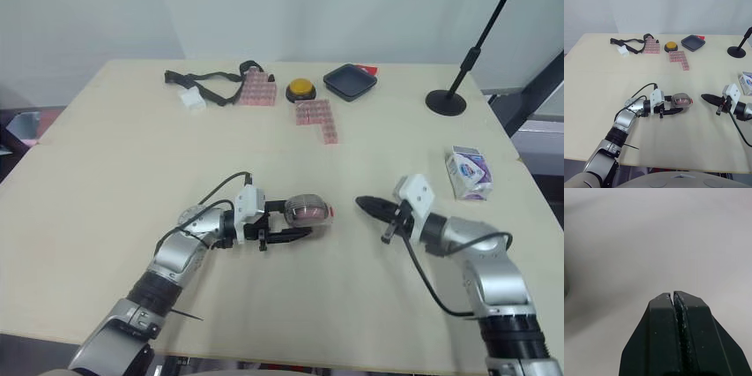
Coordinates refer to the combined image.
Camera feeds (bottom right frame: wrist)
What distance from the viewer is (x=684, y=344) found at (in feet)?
0.223

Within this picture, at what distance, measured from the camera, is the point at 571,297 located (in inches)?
6.60

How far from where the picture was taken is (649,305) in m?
0.079

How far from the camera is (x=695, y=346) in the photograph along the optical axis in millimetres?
63

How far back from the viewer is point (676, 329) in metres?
0.068

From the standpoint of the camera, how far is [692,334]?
0.066 metres

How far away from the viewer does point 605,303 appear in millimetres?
164

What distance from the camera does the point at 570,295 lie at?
16.9 cm
